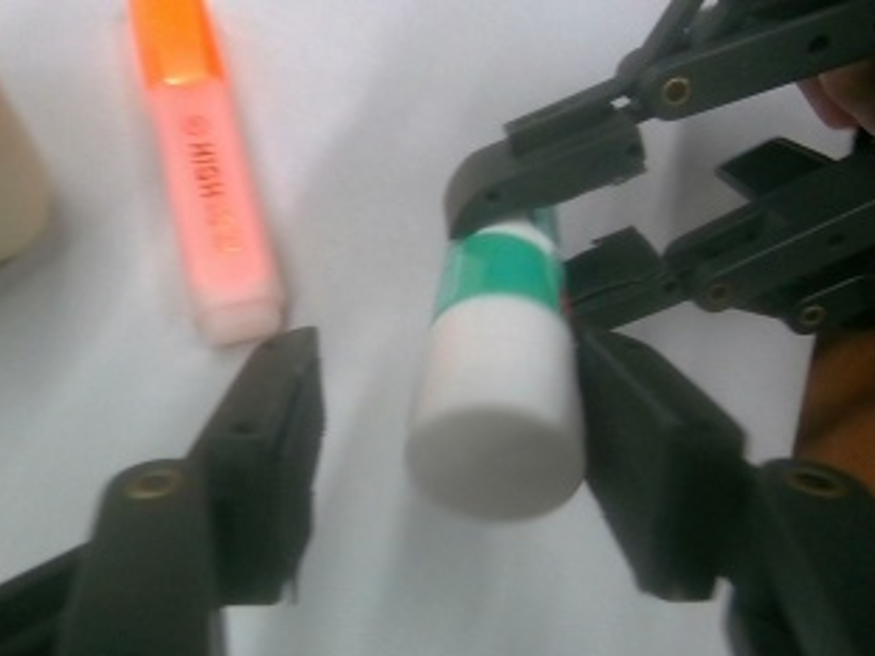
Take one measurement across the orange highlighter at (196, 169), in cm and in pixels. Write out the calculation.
True size ≈ 2.4 cm
Endpoints: (164, 177), (246, 157)
Size in the image = √((246 - 164)² + (177 - 157)²) = 84 px
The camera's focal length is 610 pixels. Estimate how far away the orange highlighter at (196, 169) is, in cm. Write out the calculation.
Distance from the camera = focal length · true size / size in the image = 610 · 2.4 / 84 = 17.4 cm
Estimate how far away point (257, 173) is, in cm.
19.1
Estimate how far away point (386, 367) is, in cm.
17.8
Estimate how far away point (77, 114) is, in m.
0.19
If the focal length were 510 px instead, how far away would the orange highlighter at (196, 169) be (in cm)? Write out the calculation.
Distance from the camera = focal length · true size / size in the image = 510 · 2.4 / 84 = 14.6 cm
